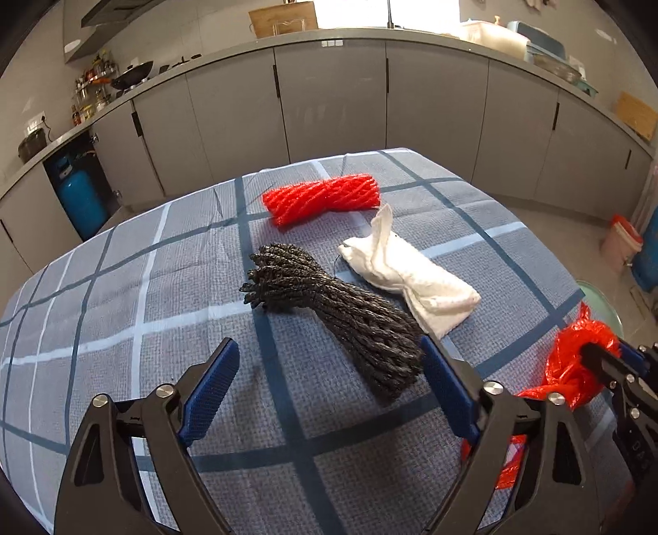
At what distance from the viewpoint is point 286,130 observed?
0.958 meters

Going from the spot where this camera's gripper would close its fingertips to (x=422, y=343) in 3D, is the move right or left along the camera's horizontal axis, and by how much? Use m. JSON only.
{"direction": "right", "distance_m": 0.044}

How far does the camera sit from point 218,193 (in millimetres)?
284

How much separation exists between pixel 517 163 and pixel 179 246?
1325mm

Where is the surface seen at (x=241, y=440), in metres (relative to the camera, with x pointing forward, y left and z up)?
(0.111, 0.046, -0.094)

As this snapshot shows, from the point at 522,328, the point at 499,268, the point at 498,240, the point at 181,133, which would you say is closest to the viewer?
the point at 522,328

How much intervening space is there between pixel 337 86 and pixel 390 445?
3.465ft

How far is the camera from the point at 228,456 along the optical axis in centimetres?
10.4

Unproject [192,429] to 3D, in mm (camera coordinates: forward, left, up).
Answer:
(61, 42, -50)

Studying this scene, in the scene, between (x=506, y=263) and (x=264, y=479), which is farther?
(x=506, y=263)

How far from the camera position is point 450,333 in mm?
148

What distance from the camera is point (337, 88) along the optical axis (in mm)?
802

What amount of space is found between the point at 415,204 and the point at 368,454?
9.00 inches

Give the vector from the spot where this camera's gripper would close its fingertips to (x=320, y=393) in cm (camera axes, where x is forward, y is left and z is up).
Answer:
(0.1, 0.3, -3.4)

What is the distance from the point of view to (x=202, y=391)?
75 mm

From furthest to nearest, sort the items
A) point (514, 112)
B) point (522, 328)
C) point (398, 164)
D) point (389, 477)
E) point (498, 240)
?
1. point (514, 112)
2. point (398, 164)
3. point (498, 240)
4. point (522, 328)
5. point (389, 477)

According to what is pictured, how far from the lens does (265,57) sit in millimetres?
715

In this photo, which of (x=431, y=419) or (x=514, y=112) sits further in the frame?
(x=514, y=112)

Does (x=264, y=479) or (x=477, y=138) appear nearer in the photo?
(x=264, y=479)

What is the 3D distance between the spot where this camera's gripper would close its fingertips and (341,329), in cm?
0.9

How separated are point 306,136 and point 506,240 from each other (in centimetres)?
97.3

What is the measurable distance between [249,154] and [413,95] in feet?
2.502

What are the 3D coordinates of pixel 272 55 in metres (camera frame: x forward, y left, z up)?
(0.708, 0.207, 0.829)

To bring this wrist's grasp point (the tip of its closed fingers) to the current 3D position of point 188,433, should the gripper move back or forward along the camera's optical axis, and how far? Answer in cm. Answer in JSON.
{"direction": "back", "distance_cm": 7.3}

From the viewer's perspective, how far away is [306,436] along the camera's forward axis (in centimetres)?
11.5

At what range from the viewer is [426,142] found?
0.917m

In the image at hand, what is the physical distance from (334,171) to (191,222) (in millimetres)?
183
